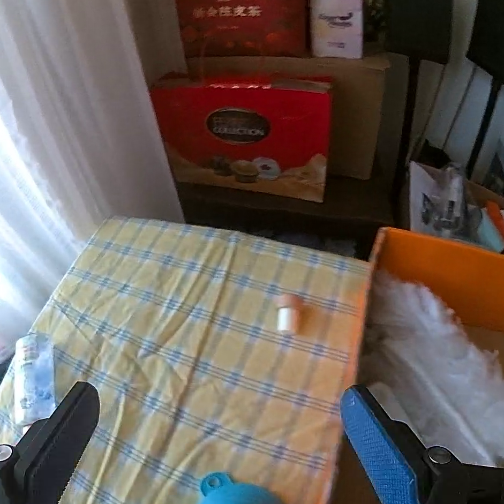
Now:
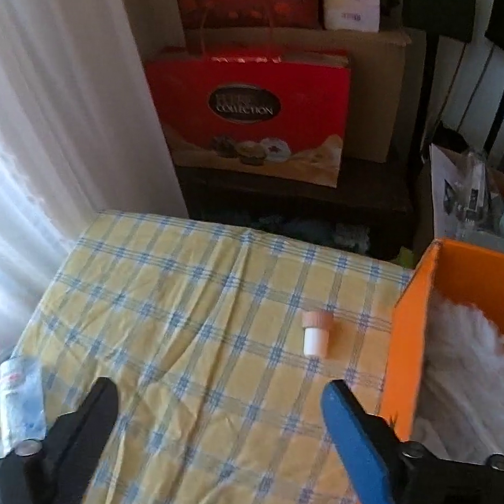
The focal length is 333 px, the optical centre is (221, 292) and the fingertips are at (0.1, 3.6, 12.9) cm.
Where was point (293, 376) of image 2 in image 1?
[269, 349]
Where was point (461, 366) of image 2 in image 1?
[411, 333]
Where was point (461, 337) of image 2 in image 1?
[409, 309]
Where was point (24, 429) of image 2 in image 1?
[35, 397]
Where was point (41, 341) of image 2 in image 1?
[54, 323]
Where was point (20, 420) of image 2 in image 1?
[32, 388]
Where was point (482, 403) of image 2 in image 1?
[432, 366]
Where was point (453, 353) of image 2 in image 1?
[402, 322]
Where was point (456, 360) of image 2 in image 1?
[406, 329]
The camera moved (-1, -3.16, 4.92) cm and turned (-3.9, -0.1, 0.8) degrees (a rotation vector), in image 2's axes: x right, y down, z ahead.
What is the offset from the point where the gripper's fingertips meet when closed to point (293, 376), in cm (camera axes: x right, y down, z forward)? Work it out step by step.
Match in image 1: (269, 349)
Lens distortion: small
With the camera's turn undone = (269, 349) rotated by (3.9, 0.1, -0.8) degrees = (270, 325)
Shift in y = 325 - 376 = -51 px
Pixels from centre = 325 - 292 = 33 px
Depth = (focal length * move down - pixels from centre * move ahead) / shift = (333 * (-3.16) - 33 * 4.92) / (-51) = (-1052.28 - 162.36) / (-51) = -1214.64 / (-51) = 23.8 cm
Right of the camera ≈ 5.3 cm
Down from the camera ≈ 6.2 cm
Offset = (right, down, depth) - fingertips = (5.3, 6.2, 23.8) - (0.1, 3.6, 12.9) = (5.2, 2.6, 10.9) cm
Between the fingers? no
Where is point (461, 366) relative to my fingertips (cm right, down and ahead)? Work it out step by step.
Match in image 1: (411, 333)
Lens distortion: too large to triangulate
Depth ≈ 16.3 cm
Right of the camera ≈ 14.9 cm
Down from the camera ≈ 4.6 cm
Offset = (right, down, depth) - fingertips = (14.9, 4.6, 16.3) - (0.1, 3.6, 12.9) = (14.8, 1.0, 3.4) cm
Between the fingers? no
